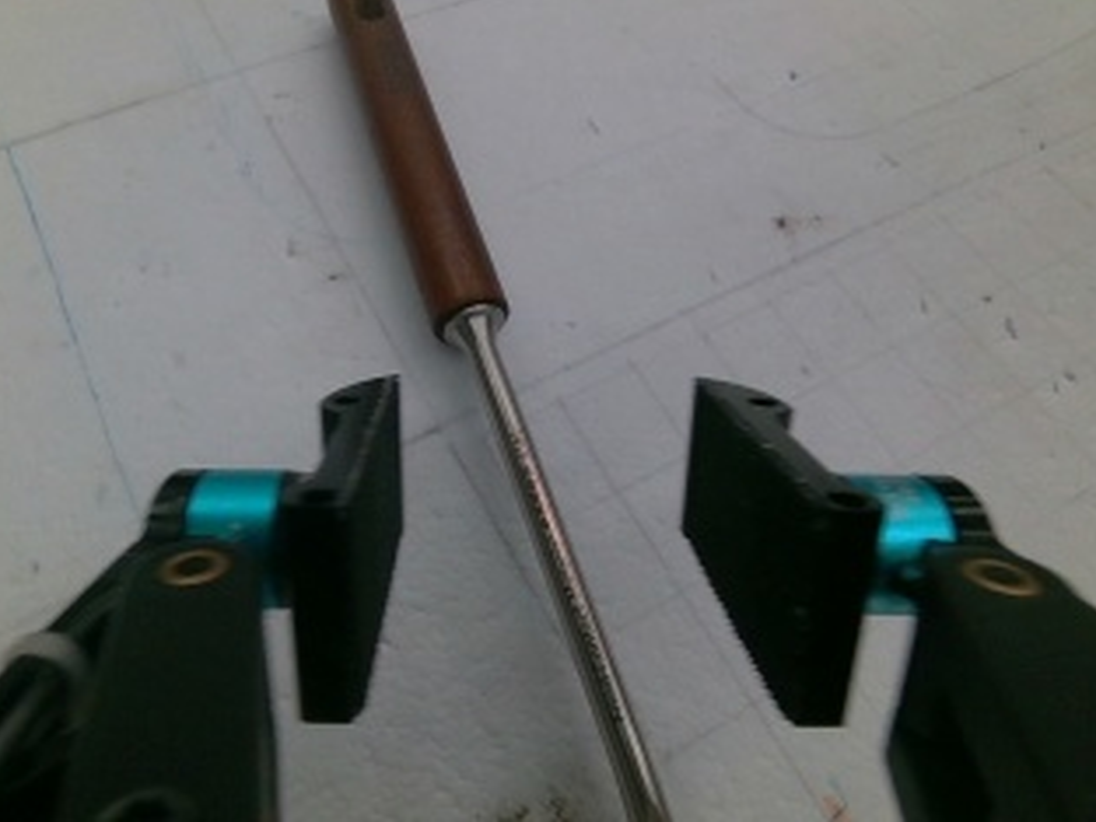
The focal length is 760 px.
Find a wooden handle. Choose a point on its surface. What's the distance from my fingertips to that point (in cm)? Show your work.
Where the fingertips would meet: at (538, 452), depth ≈ 11.4 cm
Wooden handle: at (460, 288), depth ≈ 16.0 cm
Ahead = object depth - fingertip depth = 16.0 - 11.4 = 4.6 cm
Right of the fingertips ≈ -1.2 cm
Down from the fingertips ≈ -3.1 cm
Distance = √(ahead² + right² + down²) = √(4.6² + (-1.2)² + (-3.1)²) = 5.7 cm
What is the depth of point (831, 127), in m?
0.21
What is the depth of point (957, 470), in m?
0.17
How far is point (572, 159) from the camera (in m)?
0.20
